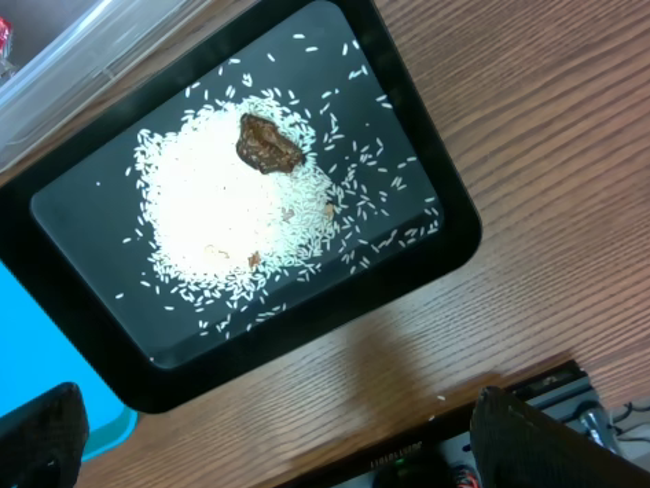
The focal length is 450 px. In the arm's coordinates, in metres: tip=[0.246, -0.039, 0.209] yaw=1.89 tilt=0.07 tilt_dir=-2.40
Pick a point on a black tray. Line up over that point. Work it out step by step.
Black tray: pixel (432, 254)
Going straight down, the gripper lands at: (288, 184)
Gap right in the image ≈ 0.097 m
Gap up in the image ≈ -0.045 m
Image right, in the arm's axes = (cos(yaw), sin(yaw)) = (cos(1.89), sin(1.89)) = (-0.314, 0.949)
Image up, in the arm's axes = (-sin(yaw), cos(yaw)) = (-0.949, -0.314)
Move = gap right * image right + gap up * image up = 0.097 * (-0.314, 0.949) + (-0.045) * (-0.949, -0.314) = (0.012, 0.106) m
Goal = tip + move = (0.246, -0.039) + (0.012, 0.106) = (0.258, 0.067) m
Distance to move = sqrt(0.012^2 + 0.106^2) = 0.107 m
Already lined up (within 0.02 m)? 0.107 >= 0.02, so no
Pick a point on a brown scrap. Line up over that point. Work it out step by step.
Brown scrap: pixel (270, 142)
Going straight down, the gripper lands at: (288, 184)
Gap right in the image ≈ -0.012 m
Gap up in the image ≈ 0.027 m
Image right, in the arm's axes = (cos(yaw), sin(yaw)) = (cos(1.89), sin(1.89)) = (-0.314, 0.949)
Image up, in the arm's axes = (-sin(yaw), cos(yaw)) = (-0.949, -0.314)
Move = gap right * image right + gap up * image up = -0.012 * (-0.314, 0.949) + 0.027 * (-0.949, -0.314) = (-0.022, -0.020) m
Goal = tip + move = (0.246, -0.039) + (-0.022, -0.020) = (0.224, -0.059) m
Distance to move = sqrt((-0.022)^2 + (-0.020)^2) = 0.030 m
Already lined up (within 0.02 m)? 0.030 >= 0.02, so no
